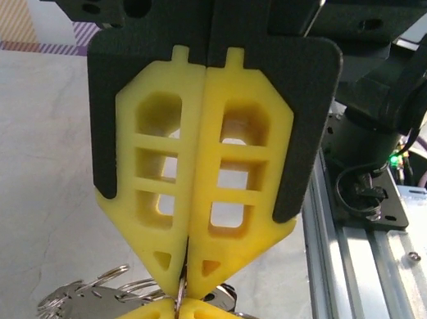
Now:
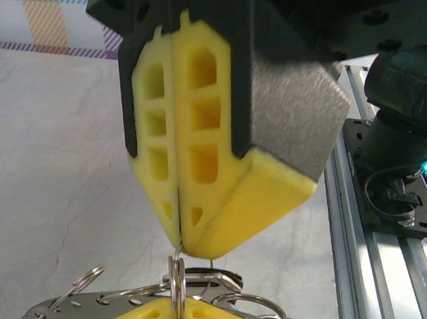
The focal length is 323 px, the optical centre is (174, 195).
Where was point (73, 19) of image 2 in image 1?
[41, 13]
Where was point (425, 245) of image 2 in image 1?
[390, 237]
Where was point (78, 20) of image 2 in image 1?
[46, 15]
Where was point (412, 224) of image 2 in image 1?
[378, 218]
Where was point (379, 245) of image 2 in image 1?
[348, 239]
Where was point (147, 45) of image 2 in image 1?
moved
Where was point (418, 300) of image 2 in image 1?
[384, 290]
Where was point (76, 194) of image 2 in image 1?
[55, 203]
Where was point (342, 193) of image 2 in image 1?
[315, 188]
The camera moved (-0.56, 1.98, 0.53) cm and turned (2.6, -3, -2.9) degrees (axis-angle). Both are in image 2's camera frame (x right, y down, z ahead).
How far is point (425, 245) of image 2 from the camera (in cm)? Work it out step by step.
In image 1: (390, 237)
Lens distortion: too large to triangulate
Depth ≈ 29.3 cm
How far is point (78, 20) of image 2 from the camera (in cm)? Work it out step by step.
In image 1: (46, 15)
Lens distortion: small
Corrected for the turn = (46, 15) rotated by (-2.6, 3, 2.9) degrees = (76, 31)
Shift in y = 31 - 20 = 11 px
Pixels from centre = 31 - 195 = -164 px
Depth = (focal length × move down - pixels from centre × move ahead) / shift = (323 × 1.98 - (-164) × 0.53) / 11 = (639.54 - (-86.92)) / 11 = 726.46 / 11 = 66.0 cm
